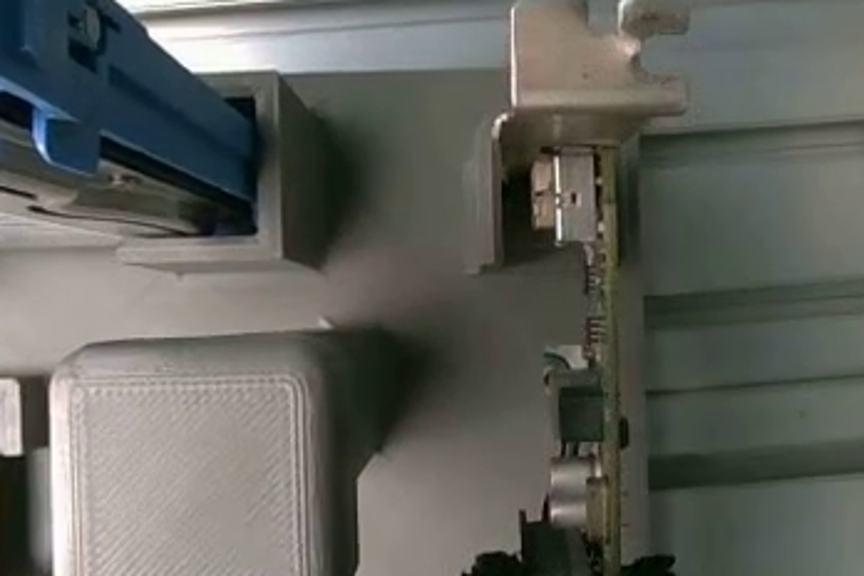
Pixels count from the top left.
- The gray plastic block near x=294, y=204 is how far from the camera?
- 0.208 meters
